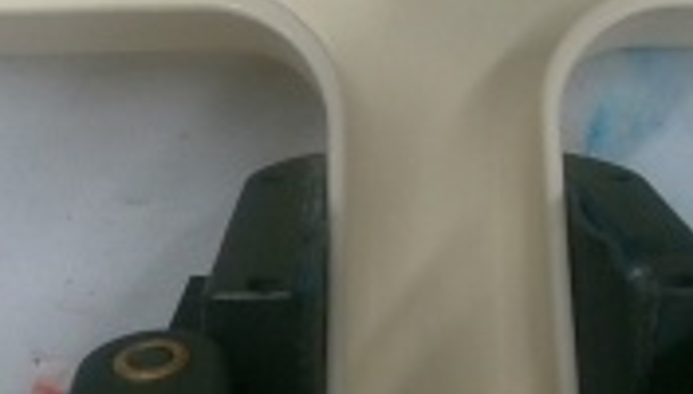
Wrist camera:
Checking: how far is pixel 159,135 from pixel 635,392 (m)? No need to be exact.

Roughly 0.08 metres in a straight line.

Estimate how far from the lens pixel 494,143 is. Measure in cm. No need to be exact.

It's about 10 centimetres away.

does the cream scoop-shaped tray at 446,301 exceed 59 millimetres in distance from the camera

Yes

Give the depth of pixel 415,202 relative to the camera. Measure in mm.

102 millimetres, roughly.

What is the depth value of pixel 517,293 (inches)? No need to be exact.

It's about 4 inches away.

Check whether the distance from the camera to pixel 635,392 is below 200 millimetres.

Yes

